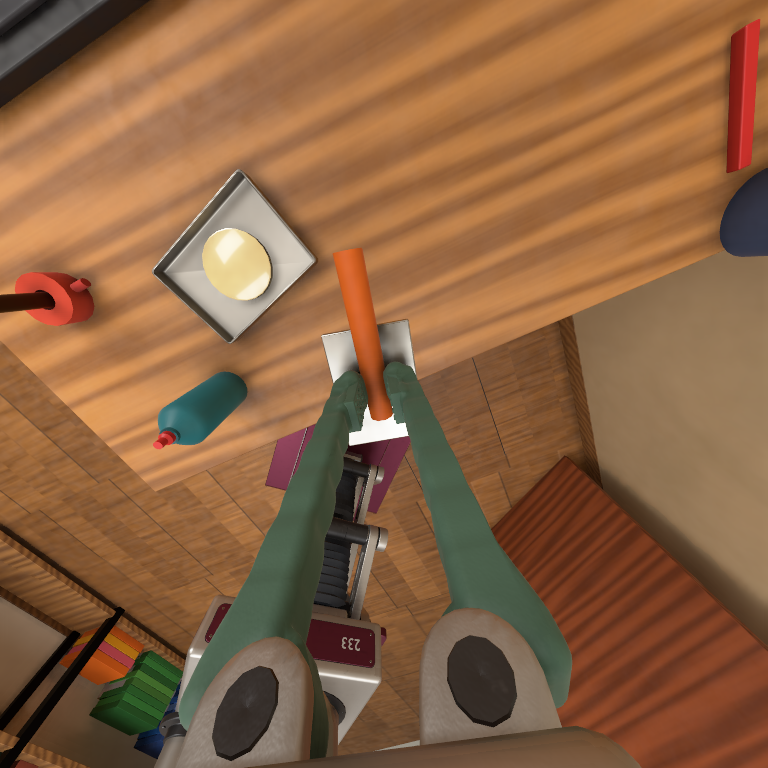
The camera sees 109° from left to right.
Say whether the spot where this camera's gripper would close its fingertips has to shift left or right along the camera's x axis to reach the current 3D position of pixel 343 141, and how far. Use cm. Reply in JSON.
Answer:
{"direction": "left", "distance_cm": 4.4}

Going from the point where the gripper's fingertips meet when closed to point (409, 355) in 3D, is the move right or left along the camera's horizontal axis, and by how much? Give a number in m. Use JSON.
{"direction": "right", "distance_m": 0.021}

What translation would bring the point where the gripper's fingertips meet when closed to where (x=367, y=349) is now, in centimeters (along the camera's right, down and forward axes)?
(-0.4, -2.2, -1.4)

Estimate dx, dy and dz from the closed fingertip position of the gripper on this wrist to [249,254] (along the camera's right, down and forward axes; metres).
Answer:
(-0.174, -0.174, 0.190)

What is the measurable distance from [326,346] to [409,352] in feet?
0.171

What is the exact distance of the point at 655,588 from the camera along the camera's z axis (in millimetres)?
923

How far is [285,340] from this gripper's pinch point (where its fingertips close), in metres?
0.297

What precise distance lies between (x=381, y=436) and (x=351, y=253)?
0.383ft

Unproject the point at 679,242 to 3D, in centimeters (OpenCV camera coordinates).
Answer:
(41.9, -20.1, 38.7)

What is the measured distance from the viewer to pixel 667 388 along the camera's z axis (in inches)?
30.91

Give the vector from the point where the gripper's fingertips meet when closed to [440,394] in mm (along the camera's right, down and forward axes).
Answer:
(272, 48, 1112)

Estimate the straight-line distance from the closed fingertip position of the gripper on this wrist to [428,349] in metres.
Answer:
0.278

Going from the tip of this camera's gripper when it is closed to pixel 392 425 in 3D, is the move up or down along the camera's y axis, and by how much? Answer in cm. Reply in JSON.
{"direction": "down", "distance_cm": 2.7}

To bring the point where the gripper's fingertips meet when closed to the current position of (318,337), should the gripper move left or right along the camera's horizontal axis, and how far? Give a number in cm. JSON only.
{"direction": "left", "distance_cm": 9.6}

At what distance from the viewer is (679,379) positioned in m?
0.737

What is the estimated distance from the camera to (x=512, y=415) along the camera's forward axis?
134.1cm

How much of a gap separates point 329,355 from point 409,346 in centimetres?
5.1

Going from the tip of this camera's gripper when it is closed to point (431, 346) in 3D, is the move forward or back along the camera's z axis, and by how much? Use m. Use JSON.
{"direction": "forward", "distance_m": 0.260}

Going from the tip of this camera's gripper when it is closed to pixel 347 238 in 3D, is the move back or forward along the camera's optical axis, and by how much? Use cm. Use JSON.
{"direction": "forward", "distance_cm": 19.8}

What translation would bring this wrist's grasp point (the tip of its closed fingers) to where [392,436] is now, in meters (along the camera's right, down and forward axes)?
(0.011, 0.035, 0.018)
